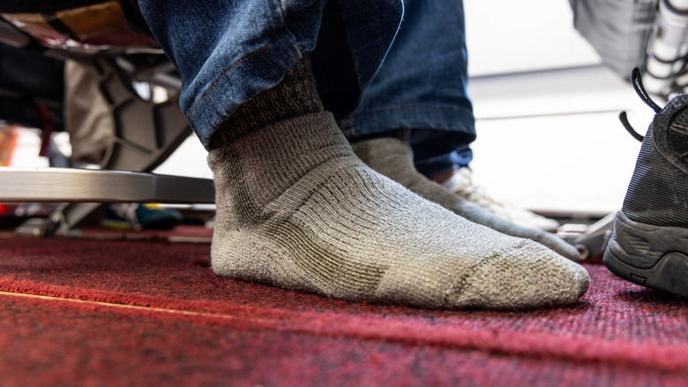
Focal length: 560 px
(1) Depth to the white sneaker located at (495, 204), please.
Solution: 69.8 centimeters or so.
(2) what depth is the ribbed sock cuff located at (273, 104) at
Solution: It's roughly 40.9 centimeters from the lens.
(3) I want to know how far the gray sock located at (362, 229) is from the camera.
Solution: It's 37.8 centimeters away.
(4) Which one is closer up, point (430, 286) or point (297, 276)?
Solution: Point (430, 286) sits closer.
